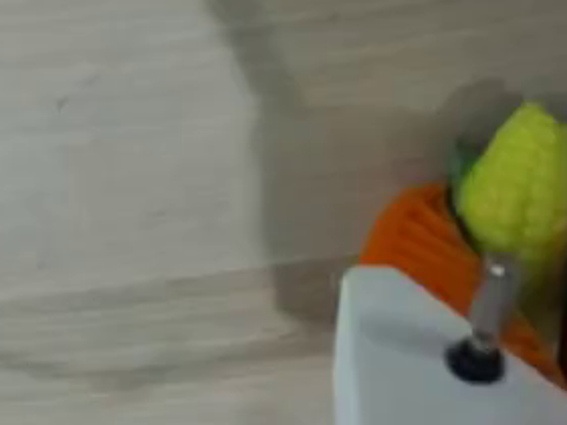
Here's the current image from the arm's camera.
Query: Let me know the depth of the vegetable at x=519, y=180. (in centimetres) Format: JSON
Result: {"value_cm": 16.8}
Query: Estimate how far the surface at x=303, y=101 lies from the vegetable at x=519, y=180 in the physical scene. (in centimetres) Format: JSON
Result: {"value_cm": 5.7}
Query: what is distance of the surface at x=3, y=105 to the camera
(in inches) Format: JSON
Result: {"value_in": 7.5}
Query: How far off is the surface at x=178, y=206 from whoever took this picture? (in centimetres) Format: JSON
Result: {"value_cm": 20.4}
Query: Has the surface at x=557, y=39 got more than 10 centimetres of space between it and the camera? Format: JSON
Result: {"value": true}
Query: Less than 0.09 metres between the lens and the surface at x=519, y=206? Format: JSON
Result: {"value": false}
